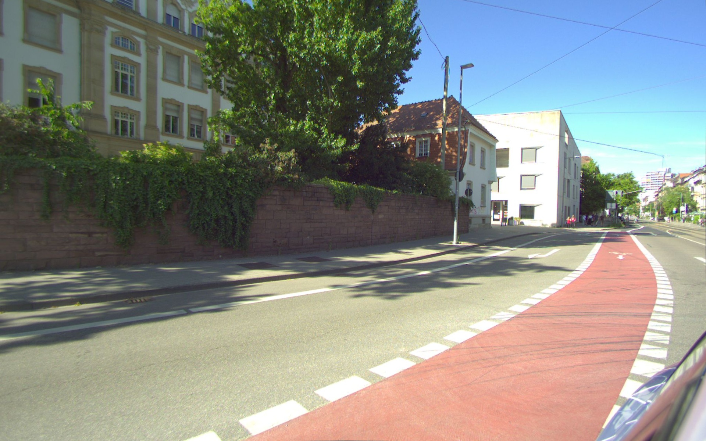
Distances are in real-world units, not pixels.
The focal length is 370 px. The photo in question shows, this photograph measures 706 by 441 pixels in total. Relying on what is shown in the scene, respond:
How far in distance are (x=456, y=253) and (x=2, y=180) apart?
13.9 metres

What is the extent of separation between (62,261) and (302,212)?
6.73 meters

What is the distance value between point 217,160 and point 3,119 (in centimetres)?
485

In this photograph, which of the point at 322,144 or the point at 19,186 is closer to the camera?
the point at 19,186

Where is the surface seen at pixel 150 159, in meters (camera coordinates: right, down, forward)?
(-5.35, -1.48, 9.85)

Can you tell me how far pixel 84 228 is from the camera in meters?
8.76

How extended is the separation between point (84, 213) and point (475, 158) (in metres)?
27.5

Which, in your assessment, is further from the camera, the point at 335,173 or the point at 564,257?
the point at 335,173

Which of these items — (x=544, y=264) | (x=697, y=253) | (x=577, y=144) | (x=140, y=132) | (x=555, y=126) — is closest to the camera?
(x=544, y=264)

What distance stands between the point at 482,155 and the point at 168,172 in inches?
1085

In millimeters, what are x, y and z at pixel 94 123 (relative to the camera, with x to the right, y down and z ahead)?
(-18111, -6356, 26051)

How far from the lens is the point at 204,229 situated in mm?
10206

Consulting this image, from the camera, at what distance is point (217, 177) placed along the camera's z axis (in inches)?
410

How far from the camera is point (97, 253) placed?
29.3 ft

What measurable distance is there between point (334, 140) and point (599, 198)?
71.7m

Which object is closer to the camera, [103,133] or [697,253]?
[697,253]

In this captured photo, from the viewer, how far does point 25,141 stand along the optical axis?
28.1ft

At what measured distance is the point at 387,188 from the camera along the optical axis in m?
19.9

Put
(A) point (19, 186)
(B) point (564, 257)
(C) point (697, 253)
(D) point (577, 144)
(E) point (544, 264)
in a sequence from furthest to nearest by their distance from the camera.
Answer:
(D) point (577, 144)
(C) point (697, 253)
(B) point (564, 257)
(E) point (544, 264)
(A) point (19, 186)

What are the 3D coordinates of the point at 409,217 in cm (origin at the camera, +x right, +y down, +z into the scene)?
(320, 5, 1897)

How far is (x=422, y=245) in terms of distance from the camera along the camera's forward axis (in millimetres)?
16458

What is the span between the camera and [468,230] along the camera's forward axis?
1043 inches

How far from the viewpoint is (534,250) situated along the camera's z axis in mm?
15685
